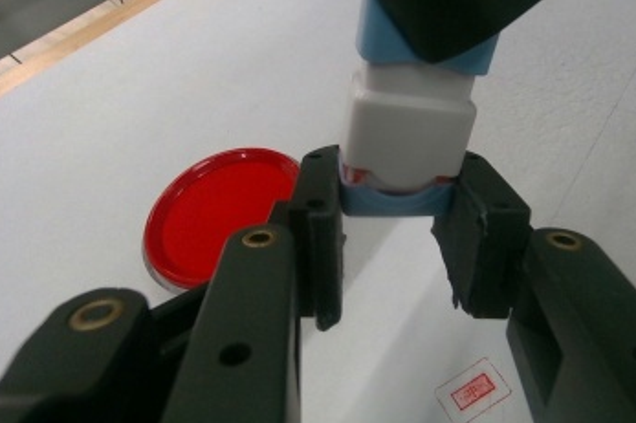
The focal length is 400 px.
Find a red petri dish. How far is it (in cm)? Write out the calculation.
Position in the image: (219, 200)
Edge pixels: (150, 270), (271, 150)
Size in the image = √((271 − 150)² + (270 − 150)²) = 170 px
Physical size ≈ 7.4 cm
Depth = focal length × physical size / size in the image = 400 × 7.4 / 170 = 17.4 cm
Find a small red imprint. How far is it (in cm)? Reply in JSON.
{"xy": [481, 387], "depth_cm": 13.0}
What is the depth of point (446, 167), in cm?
9.8
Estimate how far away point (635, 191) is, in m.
0.16
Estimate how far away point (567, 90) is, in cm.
20.7
